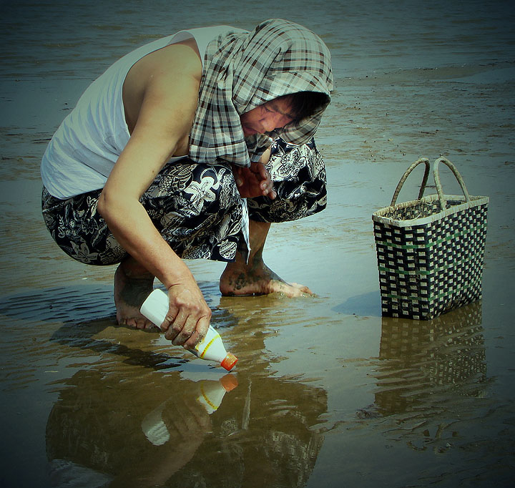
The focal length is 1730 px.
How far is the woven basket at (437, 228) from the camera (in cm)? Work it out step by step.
Edge pixels: (427, 158), (427, 320)
True size ≈ 33.0 cm
Size in the image = 320 − 158 = 162 px
Depth = focal length × true size ÷ size in the image = 1730 × 33.0 ÷ 162 = 352.4 cm
